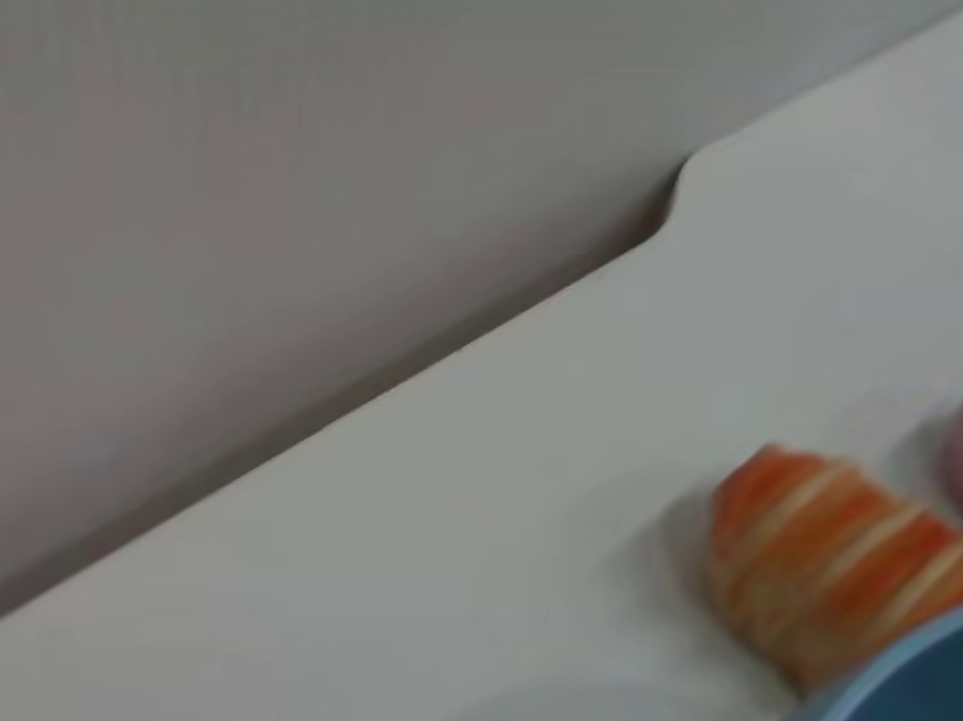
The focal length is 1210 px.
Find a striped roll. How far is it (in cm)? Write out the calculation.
Location: (838, 563)
Edges: (772, 664), (876, 486)
Span in the image = sqrt((876 - 772)**2 + (664 - 486)**2) = 206 px
Actual span ~ 5.6 cm
Distance from the camera = focal length * actual span / span in the image = 1210 * 5.6 / 206 = 32.9 cm
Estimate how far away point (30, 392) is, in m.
0.311
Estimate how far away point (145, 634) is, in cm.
32.4
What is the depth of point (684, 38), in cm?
40.6
